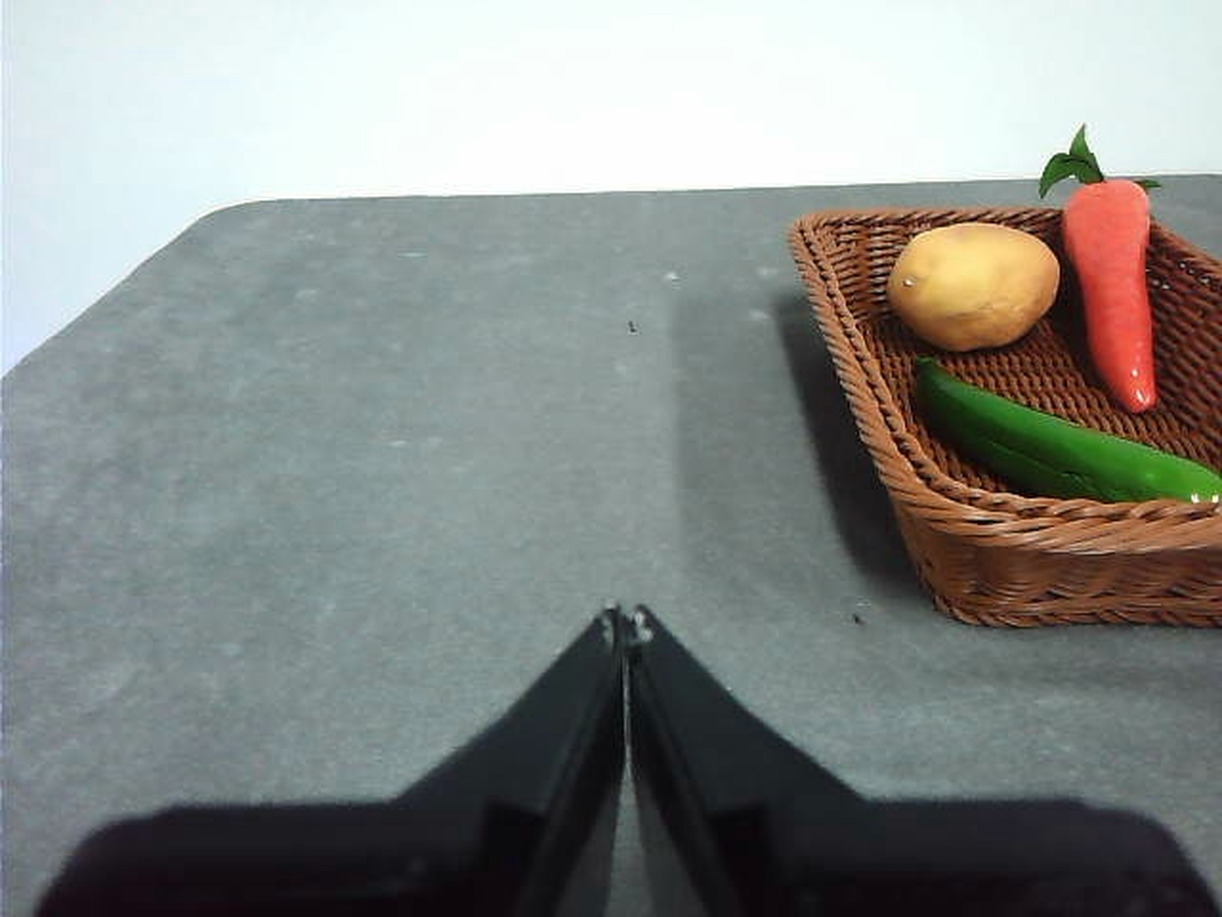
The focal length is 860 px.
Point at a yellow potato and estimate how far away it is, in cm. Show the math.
Location: (969, 285)
Edges: (888, 286), (1056, 286)
Span in pixels = 1056 - 888 = 168 px
True span ≈ 8.0 cm
Distance from the camera = focal length * true span / span in pixels = 860 * 8.0 / 168 = 41.0 cm
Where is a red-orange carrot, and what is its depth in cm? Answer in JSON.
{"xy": [1104, 224], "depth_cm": 42.9}
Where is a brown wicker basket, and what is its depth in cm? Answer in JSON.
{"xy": [999, 554], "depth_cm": 25.1}
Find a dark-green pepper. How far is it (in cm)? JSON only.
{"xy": [1051, 457], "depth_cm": 32.1}
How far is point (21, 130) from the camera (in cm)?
68.6
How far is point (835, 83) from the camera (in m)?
0.691
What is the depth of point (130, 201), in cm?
72.1
